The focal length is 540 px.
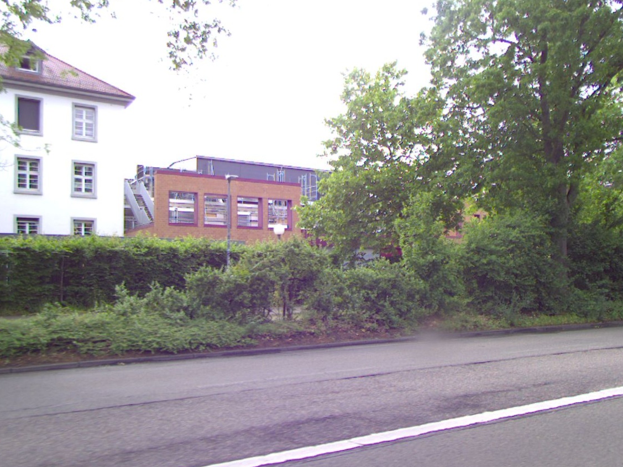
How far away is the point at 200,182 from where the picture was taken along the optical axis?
3556 cm

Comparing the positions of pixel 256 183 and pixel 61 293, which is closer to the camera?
pixel 61 293

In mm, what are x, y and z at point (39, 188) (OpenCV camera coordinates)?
(-15376, -2433, 30217)

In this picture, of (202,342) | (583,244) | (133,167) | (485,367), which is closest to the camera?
(485,367)

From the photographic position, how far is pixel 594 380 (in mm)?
6983

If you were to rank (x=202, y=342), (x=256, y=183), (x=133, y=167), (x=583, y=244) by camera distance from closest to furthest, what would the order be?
(x=202, y=342) → (x=583, y=244) → (x=256, y=183) → (x=133, y=167)

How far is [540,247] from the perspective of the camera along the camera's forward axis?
673 inches

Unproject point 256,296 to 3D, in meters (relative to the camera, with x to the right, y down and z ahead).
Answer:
(-1.23, 1.35, 12.01)

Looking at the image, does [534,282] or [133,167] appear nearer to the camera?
[534,282]

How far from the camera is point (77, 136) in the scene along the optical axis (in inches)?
1239

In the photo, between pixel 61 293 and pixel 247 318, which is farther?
pixel 61 293

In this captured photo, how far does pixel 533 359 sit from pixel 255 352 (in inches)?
188

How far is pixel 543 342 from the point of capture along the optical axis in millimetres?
10903

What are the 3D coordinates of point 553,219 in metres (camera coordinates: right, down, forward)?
(7.98, -0.44, 18.37)

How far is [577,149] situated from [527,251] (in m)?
3.97

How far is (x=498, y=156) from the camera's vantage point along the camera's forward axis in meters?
18.1

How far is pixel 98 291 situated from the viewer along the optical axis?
17.7m

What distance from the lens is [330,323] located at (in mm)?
12472

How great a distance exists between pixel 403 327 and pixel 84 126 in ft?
85.4

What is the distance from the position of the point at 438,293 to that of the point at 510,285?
315 cm

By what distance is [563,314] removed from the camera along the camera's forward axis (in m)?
16.8

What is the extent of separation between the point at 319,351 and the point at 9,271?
450 inches

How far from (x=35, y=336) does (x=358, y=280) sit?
26.0 ft
